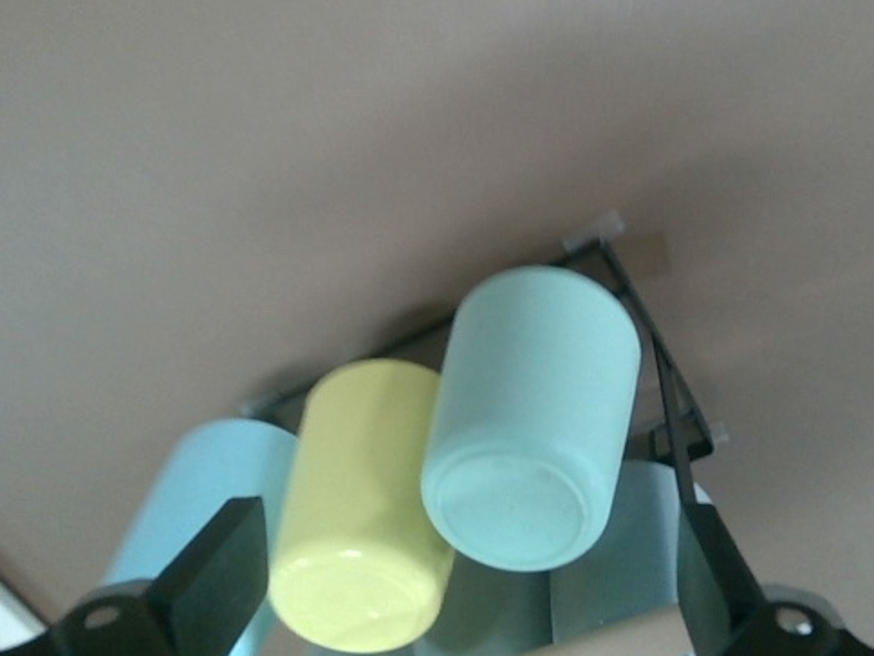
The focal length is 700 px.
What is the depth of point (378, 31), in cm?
31.6
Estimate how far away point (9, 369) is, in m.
0.397
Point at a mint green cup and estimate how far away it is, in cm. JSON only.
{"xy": [533, 421], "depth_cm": 20.5}
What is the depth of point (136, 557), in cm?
24.6
